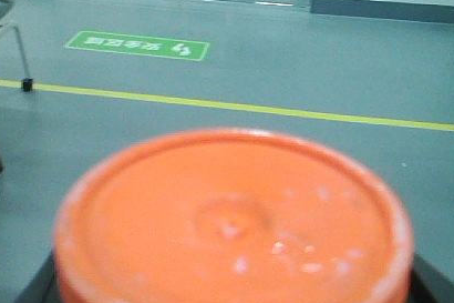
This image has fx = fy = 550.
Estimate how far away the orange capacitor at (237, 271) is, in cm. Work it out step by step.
Physical size ≈ 4.9 cm
Endpoints: (58, 271), (410, 271)
Apparent size = 410 - 58 = 352 px
Depth = focal length * physical size / apparent size = 550 * 4.9 / 352 = 7.7 cm
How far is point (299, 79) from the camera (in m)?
2.760
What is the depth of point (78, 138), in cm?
215.9
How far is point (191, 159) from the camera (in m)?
0.092
